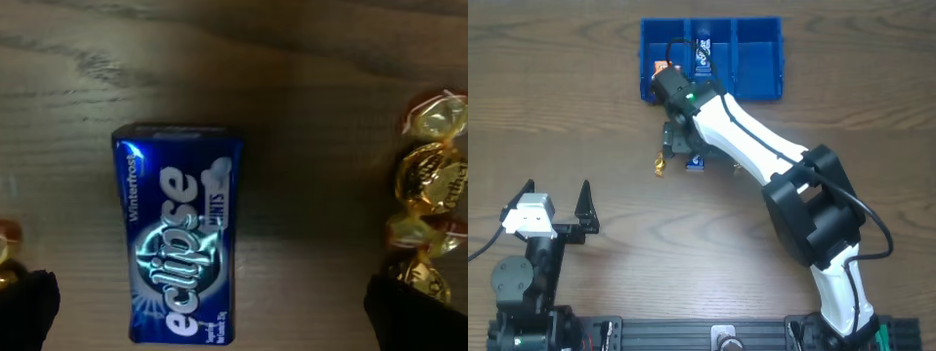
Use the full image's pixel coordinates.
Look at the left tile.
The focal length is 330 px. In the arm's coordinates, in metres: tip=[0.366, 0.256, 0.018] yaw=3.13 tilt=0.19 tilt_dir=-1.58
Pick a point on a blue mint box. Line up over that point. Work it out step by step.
Blue mint box: at (182, 235)
Spot straight below the gripper: (216, 273)
Error right in the picture ≈ -0.010 m
Error up in the picture ≈ 0.013 m
Picture right, in the arm's axes = (cos(yaw), sin(yaw)) = (cos(3.13), sin(3.13)) = (-1.000, 0.012)
Picture up, in the arm's axes = (-sin(yaw), cos(yaw)) = (-0.012, -1.000)
Move = error right × picture right + error up × picture up = -0.010 × (-1.000, 0.012) + 0.013 × (-0.012, -1.000) = (0.010, -0.013) m
Target = tip + move = (0.366, 0.256) + (0.010, -0.013) = (0.376, 0.243) m
Length of the move = √(0.010² + (-0.013)²) = 0.016 m
Lined up to begin with (within 0.02 m)? 0.016 < 0.02, so yes
